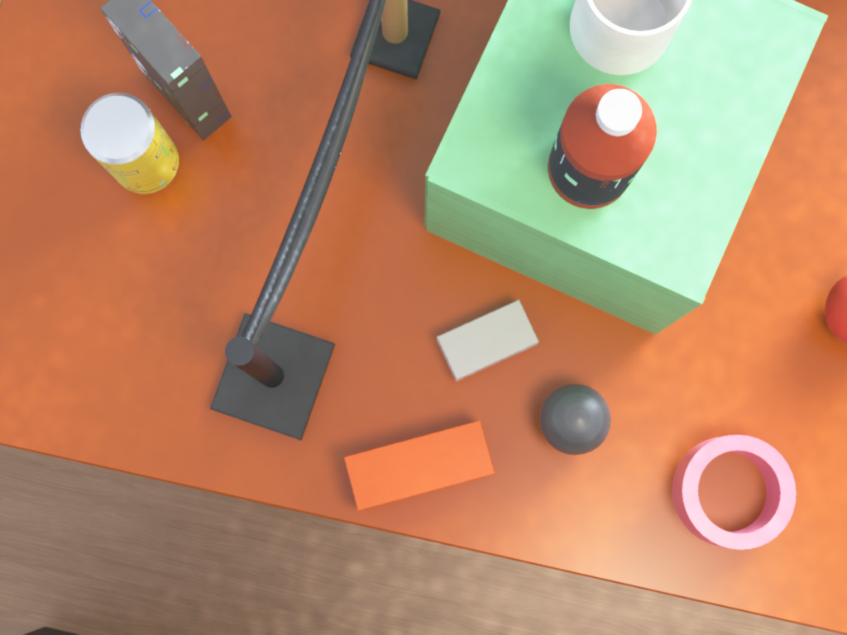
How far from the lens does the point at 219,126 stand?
4.081 feet

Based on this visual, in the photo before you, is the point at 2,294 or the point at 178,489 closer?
the point at 2,294

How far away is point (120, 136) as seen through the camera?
1.12 m

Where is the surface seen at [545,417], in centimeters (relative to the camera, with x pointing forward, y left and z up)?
(116.0, -11.2, -9.3)

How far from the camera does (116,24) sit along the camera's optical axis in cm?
107.6

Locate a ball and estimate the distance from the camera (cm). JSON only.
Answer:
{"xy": [575, 419], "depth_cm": 114.3}

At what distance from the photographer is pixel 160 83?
1.14 meters

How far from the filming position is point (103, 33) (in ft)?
4.14

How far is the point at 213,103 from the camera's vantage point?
1184mm

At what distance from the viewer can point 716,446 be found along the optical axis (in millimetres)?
1158

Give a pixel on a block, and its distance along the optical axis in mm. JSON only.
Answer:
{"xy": [418, 465], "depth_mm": 1157}

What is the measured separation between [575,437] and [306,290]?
0.30m

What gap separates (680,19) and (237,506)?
1.26 metres

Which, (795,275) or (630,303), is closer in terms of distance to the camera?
(630,303)

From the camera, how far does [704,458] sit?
1157 millimetres

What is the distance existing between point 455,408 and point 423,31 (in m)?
0.38

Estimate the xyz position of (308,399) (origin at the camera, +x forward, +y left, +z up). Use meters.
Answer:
(1.196, 0.109, -0.078)

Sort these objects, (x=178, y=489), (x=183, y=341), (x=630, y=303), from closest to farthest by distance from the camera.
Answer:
1. (x=630, y=303)
2. (x=183, y=341)
3. (x=178, y=489)

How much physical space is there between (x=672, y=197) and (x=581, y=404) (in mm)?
221
